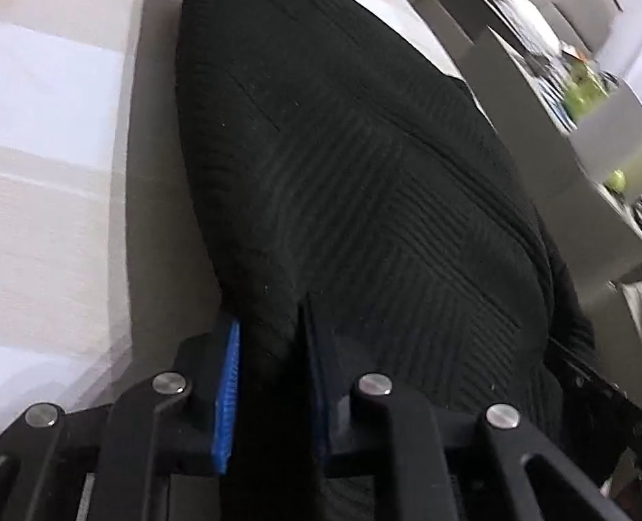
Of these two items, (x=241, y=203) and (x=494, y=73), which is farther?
(x=494, y=73)

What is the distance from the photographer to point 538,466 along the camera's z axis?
0.062 metres

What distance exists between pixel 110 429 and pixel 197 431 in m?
0.016

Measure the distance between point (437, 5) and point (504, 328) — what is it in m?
2.484

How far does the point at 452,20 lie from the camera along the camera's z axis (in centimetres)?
198.7

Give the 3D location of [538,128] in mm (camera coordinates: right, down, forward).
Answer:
(369, -201, 603)

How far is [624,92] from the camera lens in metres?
0.459

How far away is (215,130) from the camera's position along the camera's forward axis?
0.455 feet

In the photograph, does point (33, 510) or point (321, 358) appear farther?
point (321, 358)

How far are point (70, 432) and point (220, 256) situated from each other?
0.225 feet

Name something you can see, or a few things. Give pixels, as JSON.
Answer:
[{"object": "black ribbed knit garment", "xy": [339, 150]}]

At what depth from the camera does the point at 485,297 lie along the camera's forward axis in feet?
0.633

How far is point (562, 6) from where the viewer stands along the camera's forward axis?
240.5cm

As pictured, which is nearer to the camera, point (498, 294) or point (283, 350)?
point (283, 350)

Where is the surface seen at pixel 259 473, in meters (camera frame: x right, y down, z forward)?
(-0.015, 0.060, 0.104)

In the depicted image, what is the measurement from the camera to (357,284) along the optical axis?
0.152 metres

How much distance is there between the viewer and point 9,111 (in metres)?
0.133

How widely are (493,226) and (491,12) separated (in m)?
2.255
